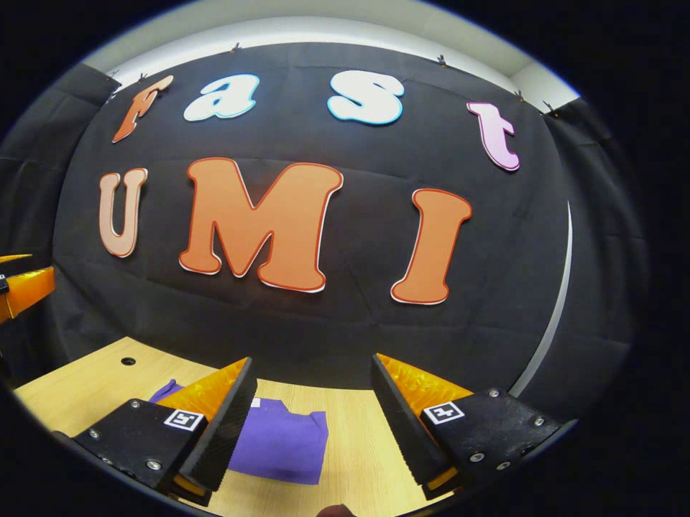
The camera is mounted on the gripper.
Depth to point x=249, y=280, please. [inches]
I'd estimate 18.9 inches.

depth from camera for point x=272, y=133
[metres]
0.418 metres.

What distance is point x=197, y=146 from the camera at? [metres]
I'd estimate 0.401 metres.

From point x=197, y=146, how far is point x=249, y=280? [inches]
15.3 inches

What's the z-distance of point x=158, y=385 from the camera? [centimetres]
It's about 38.2 centimetres away.

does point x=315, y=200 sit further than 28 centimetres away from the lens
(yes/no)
Yes.

